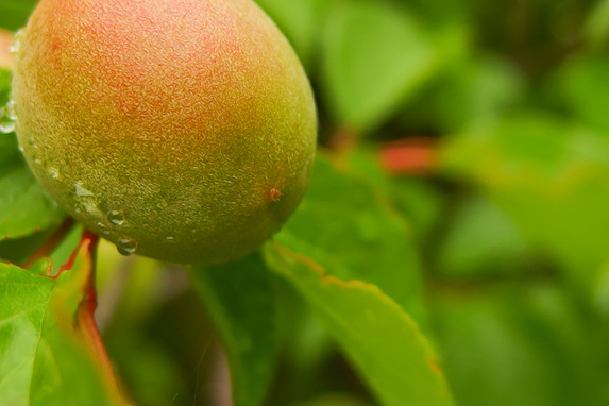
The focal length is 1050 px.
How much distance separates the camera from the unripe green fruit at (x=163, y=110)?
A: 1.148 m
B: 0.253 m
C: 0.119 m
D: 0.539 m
C
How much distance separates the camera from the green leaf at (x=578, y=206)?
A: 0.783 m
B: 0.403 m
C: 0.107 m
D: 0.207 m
D
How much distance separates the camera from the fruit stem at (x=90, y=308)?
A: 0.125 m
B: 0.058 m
A
